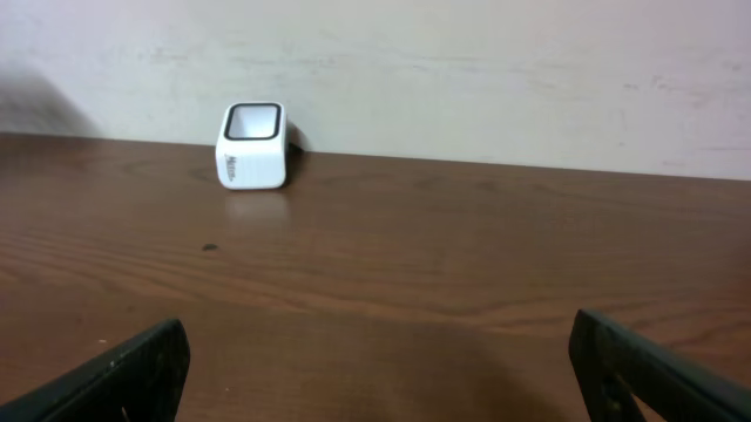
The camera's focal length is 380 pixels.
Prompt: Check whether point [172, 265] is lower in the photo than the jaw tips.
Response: No.

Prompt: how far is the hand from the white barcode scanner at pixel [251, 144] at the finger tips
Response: I'd put it at 42.8 centimeters.

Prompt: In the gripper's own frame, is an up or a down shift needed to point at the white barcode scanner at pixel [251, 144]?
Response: It's down.

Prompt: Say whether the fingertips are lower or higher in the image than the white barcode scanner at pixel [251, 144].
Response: In the image, the fingertips appear lower than the white barcode scanner at pixel [251, 144].

